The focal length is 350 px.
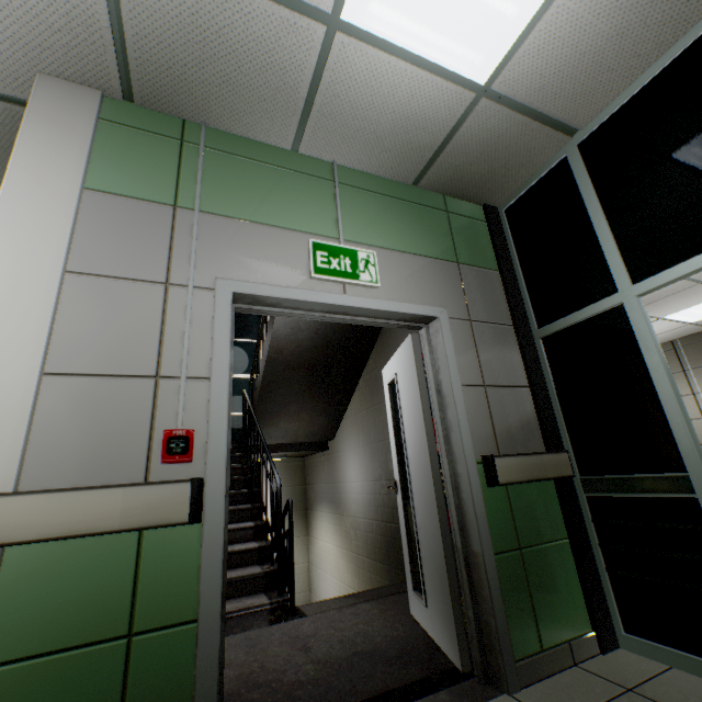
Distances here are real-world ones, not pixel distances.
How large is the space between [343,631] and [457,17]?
3.99 metres

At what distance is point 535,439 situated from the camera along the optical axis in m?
2.46

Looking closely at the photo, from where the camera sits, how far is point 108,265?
1.73 meters

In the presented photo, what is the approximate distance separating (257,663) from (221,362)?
2.06m

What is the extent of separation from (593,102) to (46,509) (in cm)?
368

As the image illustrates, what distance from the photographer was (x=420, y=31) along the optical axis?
187cm

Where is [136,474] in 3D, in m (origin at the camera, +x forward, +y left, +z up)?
(1.49, 0.91, -0.52)

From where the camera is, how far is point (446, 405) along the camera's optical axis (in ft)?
7.63

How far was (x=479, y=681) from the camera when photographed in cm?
189

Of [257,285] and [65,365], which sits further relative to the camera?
[257,285]

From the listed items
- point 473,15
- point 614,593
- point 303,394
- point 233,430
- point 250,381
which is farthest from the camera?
point 233,430

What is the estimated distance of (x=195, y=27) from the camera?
1.78 m

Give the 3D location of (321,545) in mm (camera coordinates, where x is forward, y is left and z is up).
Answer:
(6586, 545, -3653)

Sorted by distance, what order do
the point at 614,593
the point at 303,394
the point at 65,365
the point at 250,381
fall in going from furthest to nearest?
the point at 250,381 → the point at 303,394 → the point at 614,593 → the point at 65,365

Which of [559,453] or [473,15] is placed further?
[559,453]

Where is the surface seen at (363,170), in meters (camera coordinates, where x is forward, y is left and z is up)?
(2.69, -0.10, 1.38)

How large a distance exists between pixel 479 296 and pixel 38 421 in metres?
2.72

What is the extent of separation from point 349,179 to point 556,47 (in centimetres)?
141

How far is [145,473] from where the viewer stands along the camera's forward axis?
1.50 meters

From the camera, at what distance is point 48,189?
1716 mm

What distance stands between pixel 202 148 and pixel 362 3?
1161mm

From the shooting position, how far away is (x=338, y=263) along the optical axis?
88.9 inches

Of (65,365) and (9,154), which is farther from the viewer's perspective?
(9,154)
